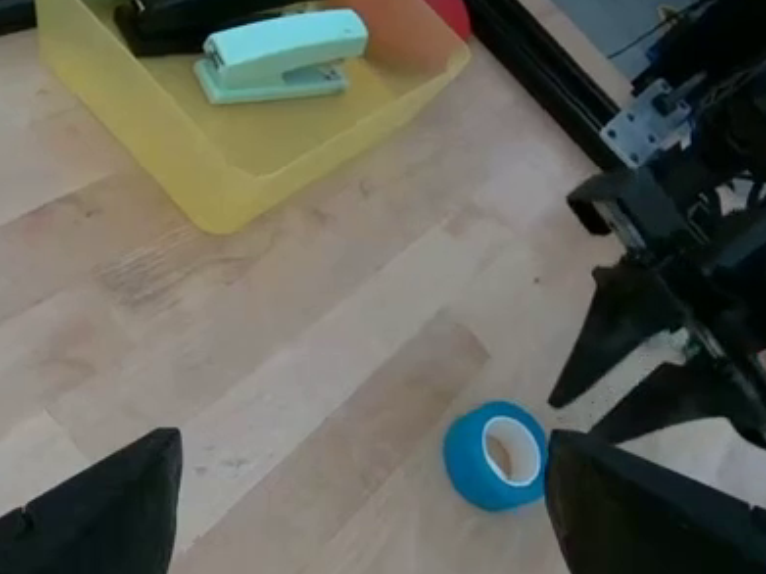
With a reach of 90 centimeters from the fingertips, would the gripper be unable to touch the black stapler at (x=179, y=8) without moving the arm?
No.

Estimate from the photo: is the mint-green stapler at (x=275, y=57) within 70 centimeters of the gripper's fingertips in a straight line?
Yes.

